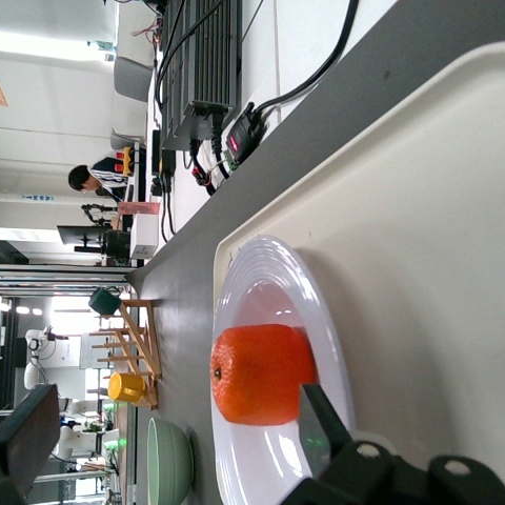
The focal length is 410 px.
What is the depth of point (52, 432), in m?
0.14
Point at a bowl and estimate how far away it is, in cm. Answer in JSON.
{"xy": [169, 452], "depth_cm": 57.2}
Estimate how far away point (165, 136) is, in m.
0.60
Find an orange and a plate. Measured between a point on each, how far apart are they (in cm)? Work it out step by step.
Orange: pixel (261, 363), depth: about 25.1 cm
Plate: pixel (270, 286), depth: about 30.1 cm
Gap in the image plane: about 4.6 cm
Depth gap = 30.1 - 25.1 = 5.0 cm
Total distance = sqrt(gap in the image plane^2 + depth gap^2) = sqrt(4.6^2 + 5.0^2) = 6.8 cm
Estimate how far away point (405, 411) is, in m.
0.18
